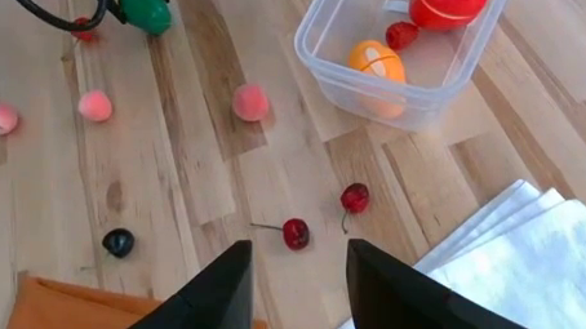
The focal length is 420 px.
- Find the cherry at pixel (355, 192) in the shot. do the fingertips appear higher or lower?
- lower
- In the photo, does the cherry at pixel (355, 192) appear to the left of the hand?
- no
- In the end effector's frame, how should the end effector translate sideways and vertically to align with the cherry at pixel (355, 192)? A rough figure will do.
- right: 6 cm, down: 6 cm
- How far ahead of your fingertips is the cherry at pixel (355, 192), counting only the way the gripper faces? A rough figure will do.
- 21 cm
